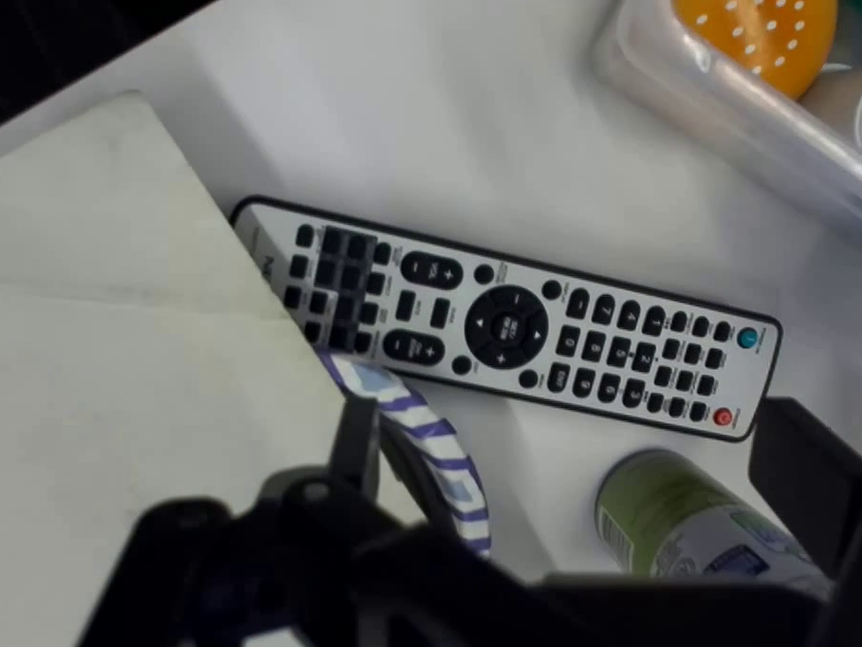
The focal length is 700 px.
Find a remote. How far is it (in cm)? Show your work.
Pixel: (475, 319)
Endpoints: (480, 389), (511, 256)
Span in pixels = sqrt((511 - 480)^2 + (389 - 256)^2) = 137 px
Actual span ≈ 4.9 cm
Depth = focal length * actual span / span in pixels = 700 * 4.9 / 137 = 25.0 cm
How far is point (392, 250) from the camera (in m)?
0.237
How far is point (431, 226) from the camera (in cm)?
25.7
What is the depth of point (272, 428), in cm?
22.3
